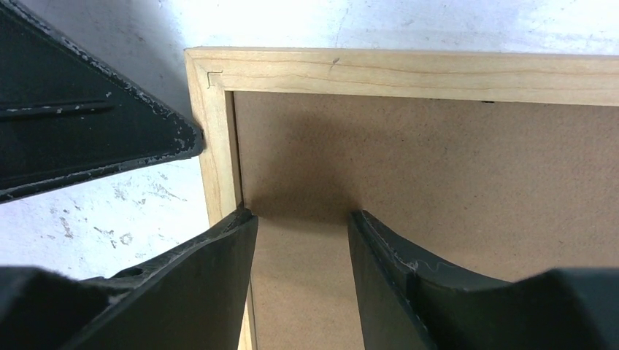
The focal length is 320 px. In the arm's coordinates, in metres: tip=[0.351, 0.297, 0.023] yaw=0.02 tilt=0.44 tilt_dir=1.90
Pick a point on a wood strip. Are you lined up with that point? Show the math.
Wood strip: pixel (563, 79)
Where the gripper would land: (301, 209)
Gap right in the picture ≈ 0.093 m
Gap up in the picture ≈ 0.064 m
Picture right, in the arm's axes = (cos(yaw), sin(yaw)) = (cos(0.02), sin(0.02)) = (1.000, 0.020)
Picture up, in the arm's axes = (-sin(yaw), cos(yaw)) = (-0.020, 1.000)
Move = gap right * picture right + gap up * picture up = 0.093 * (1.000, 0.020) + 0.064 * (-0.020, 1.000) = (0.092, 0.066) m
Goal = tip + move = (0.351, 0.297) + (0.092, 0.066) = (0.443, 0.363) m
Length of the move = sqrt(0.092^2 + 0.066^2) = 0.113 m
Lined up (within 0.02 m)? 0.113 >= 0.02, so no
